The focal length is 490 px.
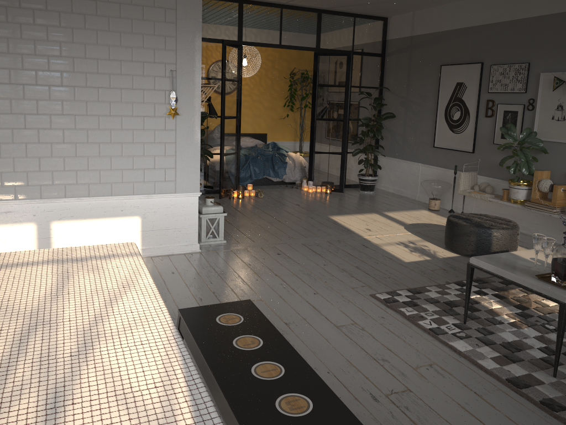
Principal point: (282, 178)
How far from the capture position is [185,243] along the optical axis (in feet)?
15.7

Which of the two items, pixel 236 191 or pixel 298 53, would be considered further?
pixel 298 53

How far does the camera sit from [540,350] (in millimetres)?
3107

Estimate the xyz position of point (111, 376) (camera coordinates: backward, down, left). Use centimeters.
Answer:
(-128, 52, 45)

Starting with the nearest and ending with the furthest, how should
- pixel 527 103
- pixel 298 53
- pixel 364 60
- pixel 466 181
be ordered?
1. pixel 527 103
2. pixel 466 181
3. pixel 364 60
4. pixel 298 53

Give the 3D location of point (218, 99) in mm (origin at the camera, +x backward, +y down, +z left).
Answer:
(-7542, -1228, 1002)

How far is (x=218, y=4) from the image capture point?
7307 millimetres

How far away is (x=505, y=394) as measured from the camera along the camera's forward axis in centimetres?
263

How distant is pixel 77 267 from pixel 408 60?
7056 mm

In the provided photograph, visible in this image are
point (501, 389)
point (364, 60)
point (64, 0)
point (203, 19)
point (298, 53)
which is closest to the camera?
point (501, 389)

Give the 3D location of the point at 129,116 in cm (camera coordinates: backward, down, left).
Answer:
(-437, -56, 138)

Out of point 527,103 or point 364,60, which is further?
point 364,60

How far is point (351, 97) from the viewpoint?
8.50m

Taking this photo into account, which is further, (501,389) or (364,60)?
(364,60)

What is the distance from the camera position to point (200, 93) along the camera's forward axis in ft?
15.1

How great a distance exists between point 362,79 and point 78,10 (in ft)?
17.8

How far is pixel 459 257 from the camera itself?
4.99 m

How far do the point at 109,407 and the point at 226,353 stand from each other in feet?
3.07

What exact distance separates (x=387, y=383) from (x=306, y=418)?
119cm

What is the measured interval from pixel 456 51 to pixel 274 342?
20.0 ft

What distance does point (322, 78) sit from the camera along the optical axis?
8.10 meters

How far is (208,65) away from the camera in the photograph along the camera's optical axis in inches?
291

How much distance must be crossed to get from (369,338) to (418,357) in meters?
0.34
